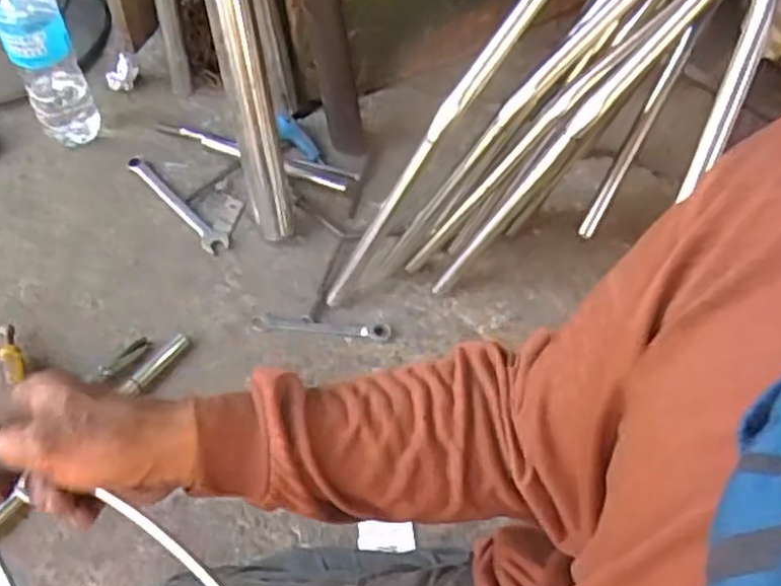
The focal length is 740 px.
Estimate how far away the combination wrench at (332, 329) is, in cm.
89.0
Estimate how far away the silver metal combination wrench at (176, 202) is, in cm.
98.2
